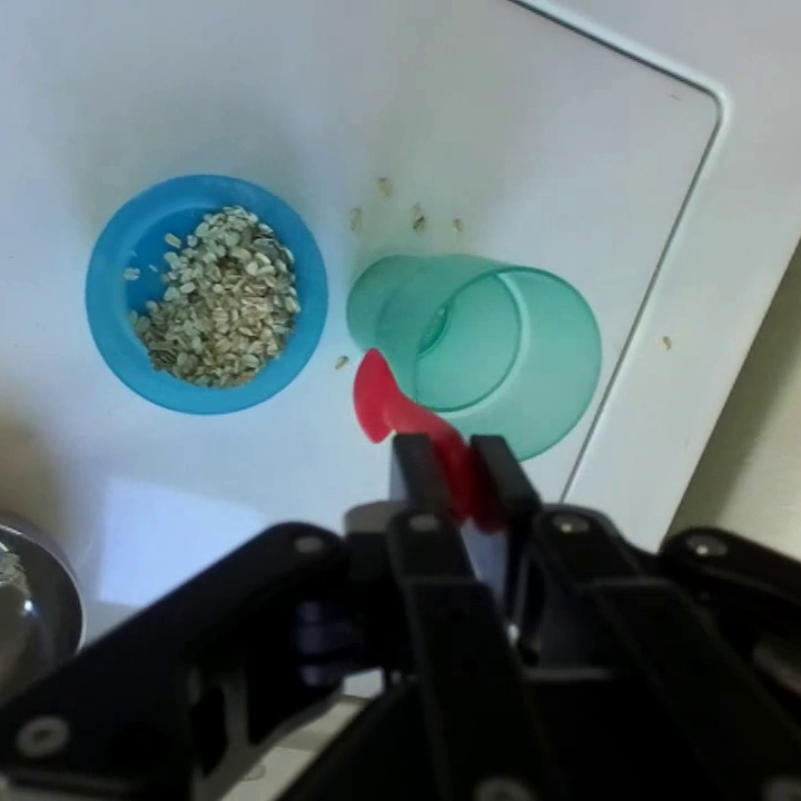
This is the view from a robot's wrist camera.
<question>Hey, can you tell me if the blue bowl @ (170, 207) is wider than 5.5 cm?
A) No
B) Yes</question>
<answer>B</answer>
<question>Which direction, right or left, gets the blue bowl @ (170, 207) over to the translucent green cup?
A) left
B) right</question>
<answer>B</answer>
